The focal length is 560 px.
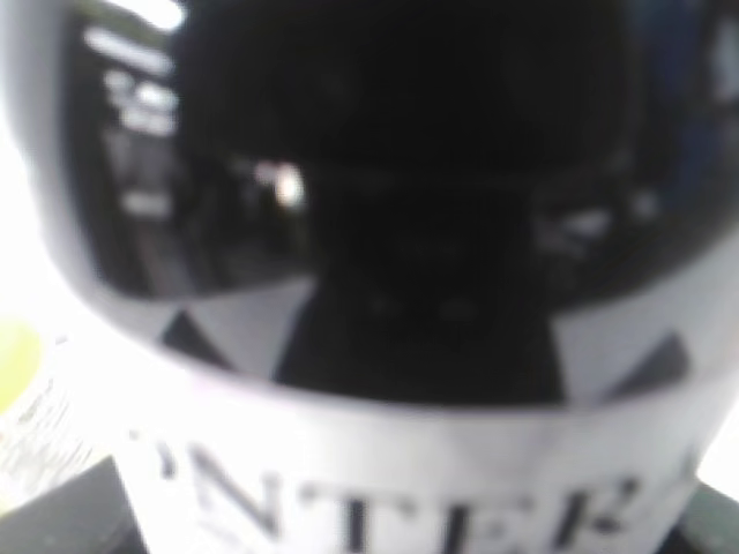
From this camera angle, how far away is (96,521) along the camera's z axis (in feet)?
0.218

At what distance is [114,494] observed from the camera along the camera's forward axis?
0.239 ft

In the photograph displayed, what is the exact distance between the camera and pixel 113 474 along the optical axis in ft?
0.254

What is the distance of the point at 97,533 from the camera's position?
0.063m

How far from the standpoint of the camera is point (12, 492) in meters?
0.152

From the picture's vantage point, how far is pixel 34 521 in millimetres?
66

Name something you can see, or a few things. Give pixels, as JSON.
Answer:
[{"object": "bottle", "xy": [370, 231]}]

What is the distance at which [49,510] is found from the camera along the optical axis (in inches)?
2.69

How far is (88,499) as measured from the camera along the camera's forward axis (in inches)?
2.81

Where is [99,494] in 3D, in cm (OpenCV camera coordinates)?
(-3.5, 3.0, 7.3)
